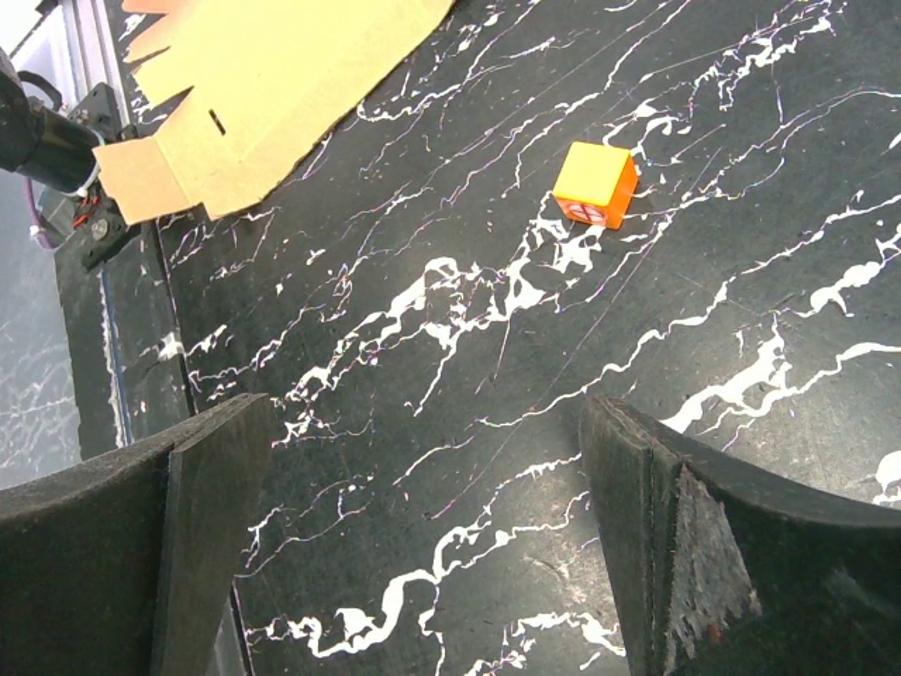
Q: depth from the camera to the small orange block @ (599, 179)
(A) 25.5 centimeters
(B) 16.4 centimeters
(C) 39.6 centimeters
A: A
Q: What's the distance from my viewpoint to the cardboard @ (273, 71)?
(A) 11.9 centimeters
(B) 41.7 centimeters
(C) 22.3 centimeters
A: B
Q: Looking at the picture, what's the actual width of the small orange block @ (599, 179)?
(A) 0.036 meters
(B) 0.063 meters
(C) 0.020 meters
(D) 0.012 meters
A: A
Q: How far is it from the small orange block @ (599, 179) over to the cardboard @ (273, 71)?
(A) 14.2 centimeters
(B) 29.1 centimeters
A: B
